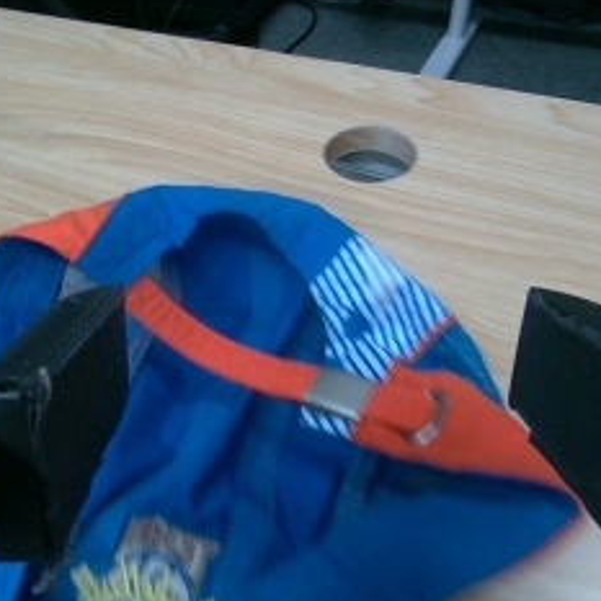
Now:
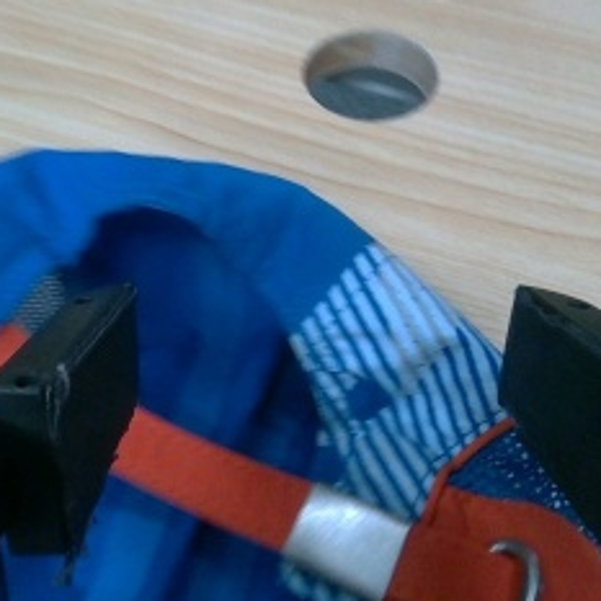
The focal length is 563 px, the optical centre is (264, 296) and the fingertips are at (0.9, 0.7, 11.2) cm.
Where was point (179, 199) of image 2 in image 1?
[246, 208]
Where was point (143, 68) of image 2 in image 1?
[213, 149]
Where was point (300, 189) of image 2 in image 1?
[319, 208]
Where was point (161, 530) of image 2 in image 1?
[225, 407]
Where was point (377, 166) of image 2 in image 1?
[373, 210]
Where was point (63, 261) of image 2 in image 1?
[175, 244]
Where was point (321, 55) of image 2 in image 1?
[337, 142]
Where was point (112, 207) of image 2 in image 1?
[208, 211]
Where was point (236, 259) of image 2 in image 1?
[277, 242]
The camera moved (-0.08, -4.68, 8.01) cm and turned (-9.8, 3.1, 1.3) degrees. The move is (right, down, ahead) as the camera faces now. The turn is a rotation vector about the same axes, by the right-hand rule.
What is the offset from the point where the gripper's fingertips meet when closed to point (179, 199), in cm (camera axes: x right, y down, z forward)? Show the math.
In image 1: (246, 208)
Lens distortion: small
Corrected for the turn = (246, 208) rotated by (9.8, -3.1, -1.3) degrees = (211, 106)
Parallax in y = 106 − 199 = -93 px
Pixels from centre = 106 − 296 = -190 px
Depth = (focal length × move down − pixels from centre × move ahead) / parallax = (563 × (-4.68) − (-190) × 8.01) / (-93) = (-2634.84 − (-1521.9)) / (-93) = -1112.94 / (-93) = 12.0 cm
Right of the camera = (x − centre x) × depth / focal length = (179 − 264) × 12.0 / 563 = -1.8 cm
Down from the camera = (y − centre y) × depth / focal length = (199 − 296) × 12.0 / 563 = -2.1 cm
From the fingertips = (right, down, depth) − fingertips = (-1.8, -2.1, 12.0) − (0.9, 0.7, 11.2) = (-2.7, -2.8, 0.8) cm
Between the fingers? no
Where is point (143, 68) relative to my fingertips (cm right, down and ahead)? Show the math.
In image 1: (213, 149)
Lens distortion: small
Corrected for the turn = (213, 149) rotated by (9.8, -3.1, -1.3) degrees = (173, 40)
Parallax in x = 173 − 143 = 30 px
Pixels from centre = 173 − 264 = -91 px
Depth = (focal length × move right − pixels from centre × move ahead) / parallax = (563 × (-0.08) − (-91) × 8.01) / 30 = (-45.04 − (-728.91)) / 30 = 683.87 / 30 = 22.8 cm
Right of the camera = (x − centre x) × depth / focal length = (143 − 264) × 22.8 / 563 = -4.9 cm
Down from the camera = (y − centre y) × depth / focal length = (68 − 296) × 22.8 / 563 = -9.2 cm
From the fingertips = (right, down, depth) − fingertips = (-4.9, -9.2, 22.8) − (0.9, 0.7, 11.2) = (-5.8, -9.9, 11.6) cm
Between the fingers? no
